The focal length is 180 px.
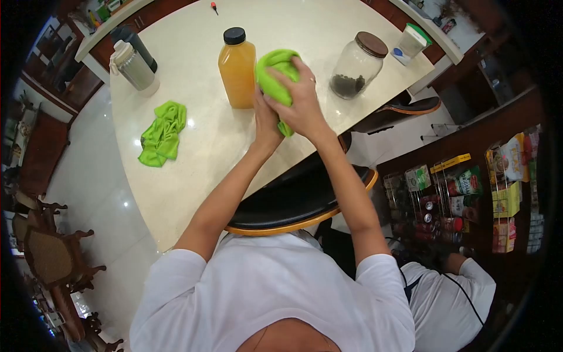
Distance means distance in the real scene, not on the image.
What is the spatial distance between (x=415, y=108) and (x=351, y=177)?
1.609 ft

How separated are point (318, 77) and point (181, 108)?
43.3 cm

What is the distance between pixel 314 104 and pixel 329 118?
22.7 cm

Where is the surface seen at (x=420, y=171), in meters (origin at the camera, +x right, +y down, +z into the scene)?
(0.801, -0.010, 0.765)

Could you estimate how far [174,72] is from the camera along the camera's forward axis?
46.6 centimetres

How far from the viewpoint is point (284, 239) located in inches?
14.45

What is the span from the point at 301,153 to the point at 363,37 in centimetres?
34.9

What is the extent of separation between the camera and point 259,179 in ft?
1.441

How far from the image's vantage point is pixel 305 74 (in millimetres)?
274

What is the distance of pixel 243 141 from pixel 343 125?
0.282 metres

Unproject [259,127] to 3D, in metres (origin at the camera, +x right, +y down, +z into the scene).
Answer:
(-0.034, -0.092, 0.356)

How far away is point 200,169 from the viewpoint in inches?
17.02

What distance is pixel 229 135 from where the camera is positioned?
0.450 m

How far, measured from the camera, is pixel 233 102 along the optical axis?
422mm

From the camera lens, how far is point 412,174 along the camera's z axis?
79.5 centimetres

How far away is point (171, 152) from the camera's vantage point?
0.418 meters

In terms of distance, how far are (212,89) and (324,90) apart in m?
0.336

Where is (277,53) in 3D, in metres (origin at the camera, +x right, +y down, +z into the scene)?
(0.002, -0.206, 0.261)
